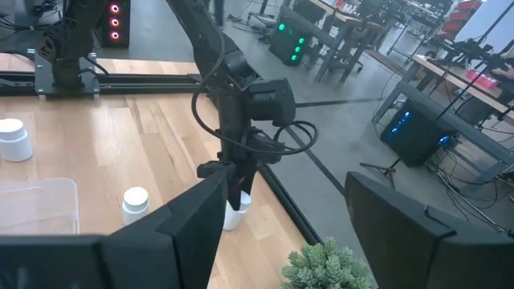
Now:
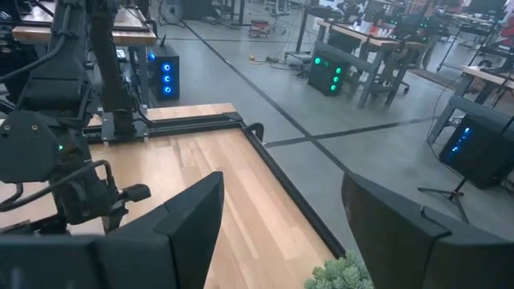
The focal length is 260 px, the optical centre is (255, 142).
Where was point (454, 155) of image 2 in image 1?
[393, 135]
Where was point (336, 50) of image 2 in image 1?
[301, 18]
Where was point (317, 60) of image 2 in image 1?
[281, 26]
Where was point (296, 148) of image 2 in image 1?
hidden
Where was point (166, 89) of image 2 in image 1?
[113, 35]
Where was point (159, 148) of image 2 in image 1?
[113, 108]
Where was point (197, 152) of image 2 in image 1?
[159, 118]
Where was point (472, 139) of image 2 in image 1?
[410, 122]
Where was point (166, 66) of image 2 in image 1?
[114, 6]
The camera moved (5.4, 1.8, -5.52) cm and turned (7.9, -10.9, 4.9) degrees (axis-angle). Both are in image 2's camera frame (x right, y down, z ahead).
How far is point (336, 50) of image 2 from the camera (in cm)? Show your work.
Match in image 1: (301, 18)
Lens distortion: small
Corrected for the turn = (301, 18) rotated by (-7.9, 10.9, -4.9) degrees = (341, 49)
Shift in x = 341 - 336 = 5 px, too small to triangulate
Depth ≈ 361.6 cm
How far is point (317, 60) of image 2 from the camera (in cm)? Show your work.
Match in image 1: (281, 26)
Lens distortion: small
Corrected for the turn = (281, 26) rotated by (-7.9, 10.9, -4.9) degrees = (321, 60)
Shift in x = 321 - 317 = 4 px, too small to triangulate
Depth ≈ 382.0 cm
